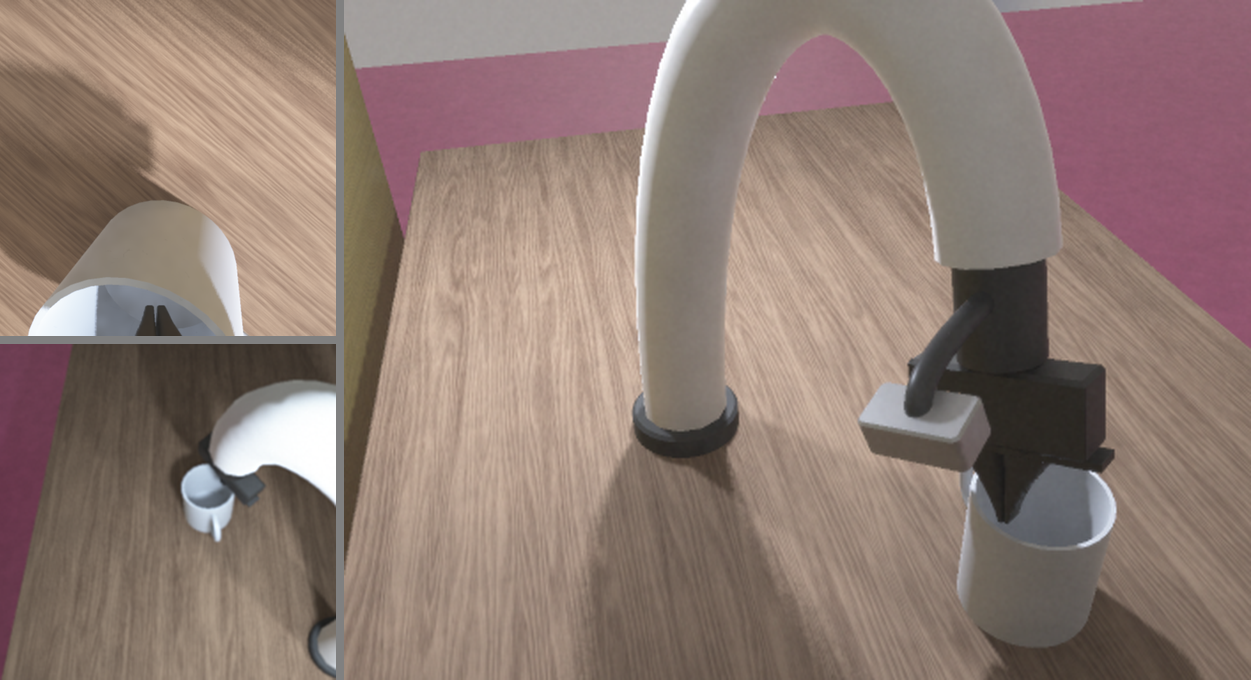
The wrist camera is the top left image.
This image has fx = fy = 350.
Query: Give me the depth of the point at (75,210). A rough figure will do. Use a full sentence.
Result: Looking through the camera, the point at (75,210) is about 22 centimetres away.
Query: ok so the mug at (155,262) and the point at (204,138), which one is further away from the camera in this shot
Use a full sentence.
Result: Comparing how far the mug at (155,262) and the point at (204,138) are from the camera, the farther is the point at (204,138).
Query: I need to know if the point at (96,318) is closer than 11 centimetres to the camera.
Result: No
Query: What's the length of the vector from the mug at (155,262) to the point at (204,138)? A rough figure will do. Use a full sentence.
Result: Between the mug at (155,262) and the point at (204,138), the distance is 9 centimetres.
